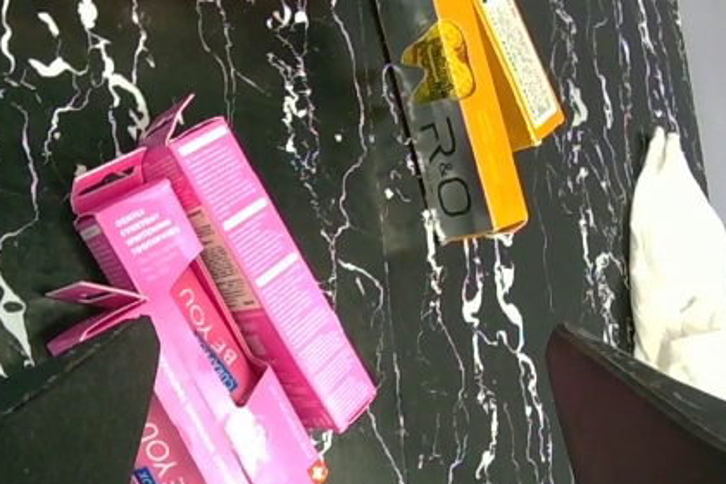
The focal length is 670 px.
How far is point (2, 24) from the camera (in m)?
0.285
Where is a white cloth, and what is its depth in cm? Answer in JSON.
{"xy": [694, 335], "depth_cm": 59.7}
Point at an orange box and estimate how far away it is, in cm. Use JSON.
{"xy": [437, 45], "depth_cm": 40.8}
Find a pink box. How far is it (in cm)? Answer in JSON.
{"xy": [276, 300], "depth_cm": 31.3}
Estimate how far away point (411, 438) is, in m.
0.407
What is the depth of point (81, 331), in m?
0.270
